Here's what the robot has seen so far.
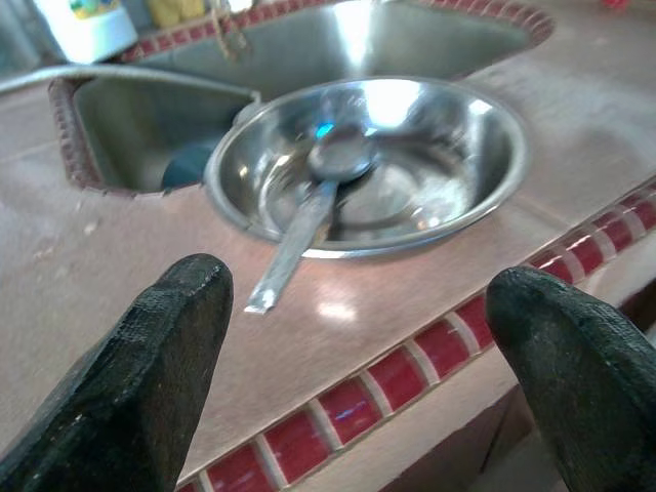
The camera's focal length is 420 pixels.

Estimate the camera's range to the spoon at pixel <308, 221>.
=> roughly 19.2 centimeters
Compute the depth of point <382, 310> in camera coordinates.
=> roughly 16.3 centimeters
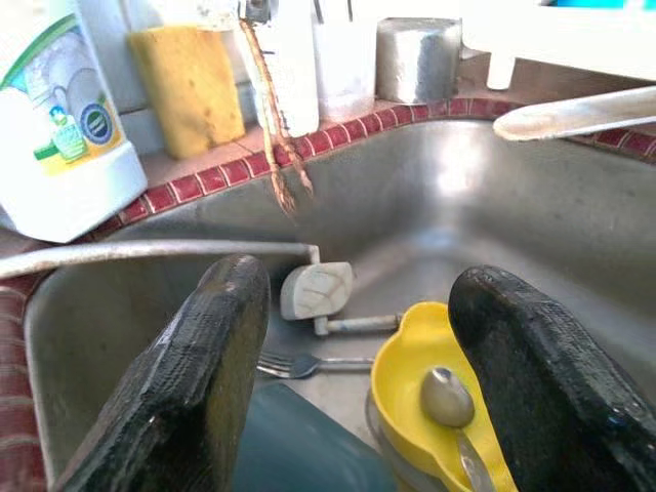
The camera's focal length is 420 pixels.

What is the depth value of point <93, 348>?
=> roughly 25.6 centimeters
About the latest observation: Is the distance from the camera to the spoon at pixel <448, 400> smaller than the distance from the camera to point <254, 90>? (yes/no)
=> yes
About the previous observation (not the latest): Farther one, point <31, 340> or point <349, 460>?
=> point <31, 340>
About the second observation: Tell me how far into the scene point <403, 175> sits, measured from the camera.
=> roughly 42.4 centimeters
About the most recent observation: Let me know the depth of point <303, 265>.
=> roughly 38.5 centimeters
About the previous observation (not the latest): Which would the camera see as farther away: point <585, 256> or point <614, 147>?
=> point <614, 147>
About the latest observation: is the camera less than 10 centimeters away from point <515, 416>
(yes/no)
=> yes
